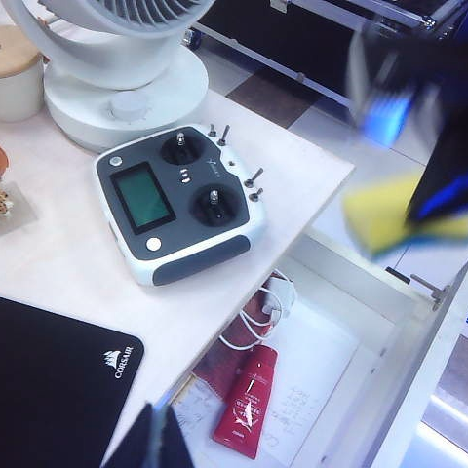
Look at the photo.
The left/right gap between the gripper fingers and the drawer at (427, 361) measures 23 cm right.
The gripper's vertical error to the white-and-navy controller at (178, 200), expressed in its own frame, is 10 cm down.
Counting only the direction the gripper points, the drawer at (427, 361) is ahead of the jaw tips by 26 cm.
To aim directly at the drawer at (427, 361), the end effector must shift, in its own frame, down.
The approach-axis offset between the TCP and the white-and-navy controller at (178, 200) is 34 cm.
